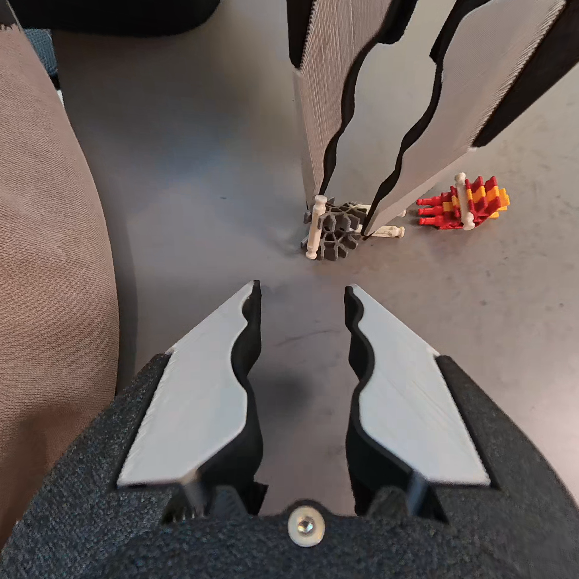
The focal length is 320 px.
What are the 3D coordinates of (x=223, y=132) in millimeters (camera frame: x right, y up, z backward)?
(-40, 96, -216)

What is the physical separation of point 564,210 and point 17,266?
0.933ft

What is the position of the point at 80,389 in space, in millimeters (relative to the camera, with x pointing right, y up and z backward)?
(-87, -43, -136)

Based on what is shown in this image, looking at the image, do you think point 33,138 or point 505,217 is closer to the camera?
point 33,138

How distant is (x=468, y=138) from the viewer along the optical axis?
0.121m

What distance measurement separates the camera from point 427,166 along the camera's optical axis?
13.2 centimetres

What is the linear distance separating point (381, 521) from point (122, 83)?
0.274m

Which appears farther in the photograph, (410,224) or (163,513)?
(410,224)

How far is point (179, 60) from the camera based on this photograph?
9.22 inches

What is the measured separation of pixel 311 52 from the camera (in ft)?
0.402

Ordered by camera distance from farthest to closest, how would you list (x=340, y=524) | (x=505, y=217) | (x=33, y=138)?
(x=505, y=217) > (x=33, y=138) > (x=340, y=524)

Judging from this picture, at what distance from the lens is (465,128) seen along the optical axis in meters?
0.119

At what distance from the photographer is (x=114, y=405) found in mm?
78

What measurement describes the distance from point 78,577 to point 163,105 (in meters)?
0.242

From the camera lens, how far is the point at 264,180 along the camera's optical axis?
204 millimetres

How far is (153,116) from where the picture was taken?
219 mm

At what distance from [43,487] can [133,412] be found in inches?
0.79

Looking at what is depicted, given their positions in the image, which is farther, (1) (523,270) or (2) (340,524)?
(1) (523,270)

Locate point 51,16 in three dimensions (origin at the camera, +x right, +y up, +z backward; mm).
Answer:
(-152, 173, -235)

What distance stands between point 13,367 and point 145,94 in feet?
0.608

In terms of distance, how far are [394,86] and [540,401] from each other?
0.704 feet

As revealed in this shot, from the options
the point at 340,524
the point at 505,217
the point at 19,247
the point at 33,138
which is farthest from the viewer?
the point at 505,217

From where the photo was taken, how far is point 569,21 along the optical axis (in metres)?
0.094
